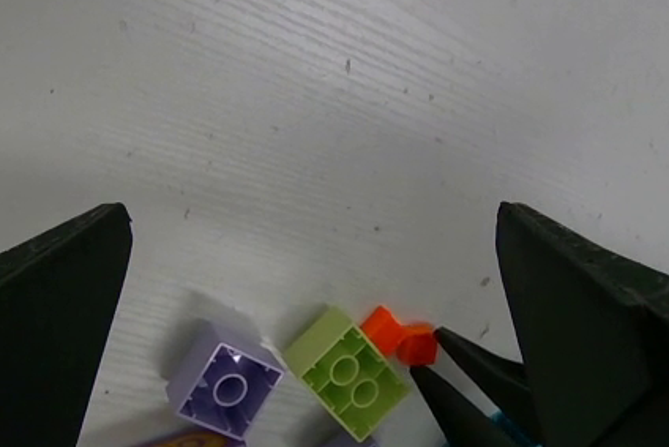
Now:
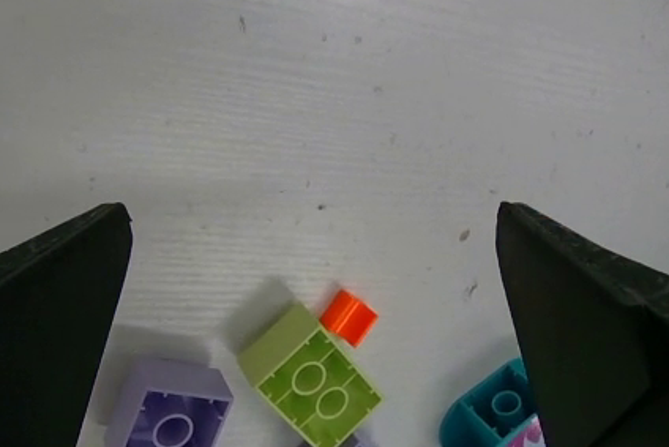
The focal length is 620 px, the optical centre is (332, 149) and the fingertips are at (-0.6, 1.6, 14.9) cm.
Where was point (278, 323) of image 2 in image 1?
[320, 321]
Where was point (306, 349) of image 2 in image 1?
[342, 344]
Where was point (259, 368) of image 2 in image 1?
[302, 362]
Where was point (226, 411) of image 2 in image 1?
[276, 382]
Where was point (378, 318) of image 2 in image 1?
[408, 335]
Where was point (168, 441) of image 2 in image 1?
[224, 397]
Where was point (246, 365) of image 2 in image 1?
[290, 359]
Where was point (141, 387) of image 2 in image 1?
[213, 342]
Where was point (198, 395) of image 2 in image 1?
[257, 360]
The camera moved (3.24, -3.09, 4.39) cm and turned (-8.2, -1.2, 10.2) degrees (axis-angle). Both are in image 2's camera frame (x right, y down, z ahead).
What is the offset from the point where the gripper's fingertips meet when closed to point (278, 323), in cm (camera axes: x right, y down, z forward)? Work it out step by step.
In image 1: (320, 321)
Lens distortion: small
With the camera's turn undone = (320, 321) rotated by (8.2, 1.2, -10.2) degrees = (355, 227)
Shift in y = 227 − 323 = -96 px
Pixels from centre = 227 − 149 = 78 px
Depth = (focal length × move down − pixels from centre × move ahead) / shift = (620 × (-3.09) − 78 × 4.39) / (-96) = (-1915.8 − 342.42) / (-96) = -2258.22 / (-96) = 23.5 cm
Right of the camera = (x − centre x) × depth / focal length = (278 − 332) × 23.5 / 620 = -2.0 cm
Down from the camera = (y − centre y) × depth / focal length = (323 − 149) × 23.5 / 620 = 6.6 cm
From the fingertips = (right, down, depth) − fingertips = (-2.0, 6.6, 23.5) − (-0.6, 1.6, 14.9) = (-1.4, 5.0, 8.6) cm
Would the fingertips close on that exact spot? no
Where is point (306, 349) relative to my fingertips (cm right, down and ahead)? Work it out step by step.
In image 1: (342, 344)
Lens distortion: small
With the camera's turn undone = (342, 344) rotated by (8.2, 1.2, -10.2) degrees = (380, 245)
Shift in y = 245 − 349 = -104 px
Pixels from centre = 245 − 149 = 96 px
Depth = (focal length × move down − pixels from centre × move ahead) / shift = (620 × (-3.09) − 96 × 4.39) / (-104) = (-1915.8 − 421.44) / (-104) = -2337.24 / (-104) = 22.5 cm
Right of the camera = (x − centre x) × depth / focal length = (306 − 332) × 22.5 / 620 = -0.9 cm
Down from the camera = (y − centre y) × depth / focal length = (349 − 149) × 22.5 / 620 = 7.3 cm
From the fingertips = (right, down, depth) − fingertips = (-0.9, 7.3, 22.5) − (-0.6, 1.6, 14.9) = (-0.3, 5.7, 7.6) cm
Would the fingertips close on that exact spot? no
